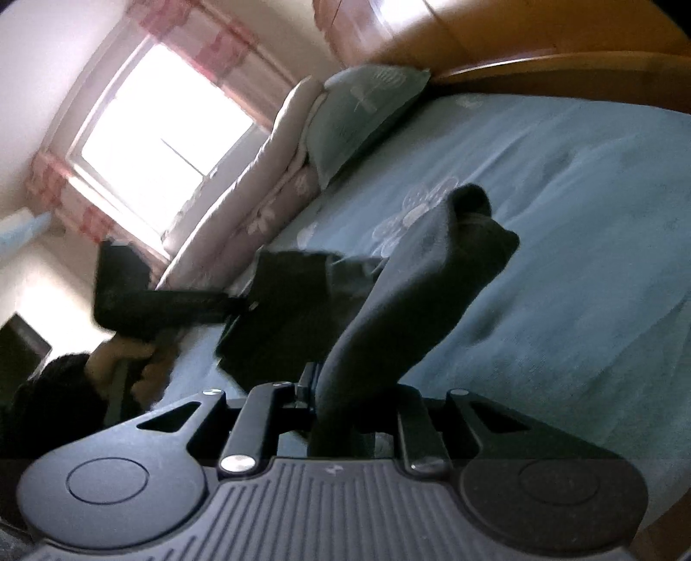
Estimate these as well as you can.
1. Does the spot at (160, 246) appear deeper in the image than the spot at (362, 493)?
yep
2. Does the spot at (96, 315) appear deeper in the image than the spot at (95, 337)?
nope
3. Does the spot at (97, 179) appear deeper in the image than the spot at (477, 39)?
yep
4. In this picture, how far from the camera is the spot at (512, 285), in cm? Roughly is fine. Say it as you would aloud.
twenty-two centimetres
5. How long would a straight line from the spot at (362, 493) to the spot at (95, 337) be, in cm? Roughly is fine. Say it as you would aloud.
two hundred seventy-six centimetres
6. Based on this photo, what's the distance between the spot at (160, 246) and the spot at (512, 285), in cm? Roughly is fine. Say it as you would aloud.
two hundred eighty-five centimetres
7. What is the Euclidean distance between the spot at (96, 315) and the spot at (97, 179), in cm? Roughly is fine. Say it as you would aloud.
two hundred ninety-seven centimetres
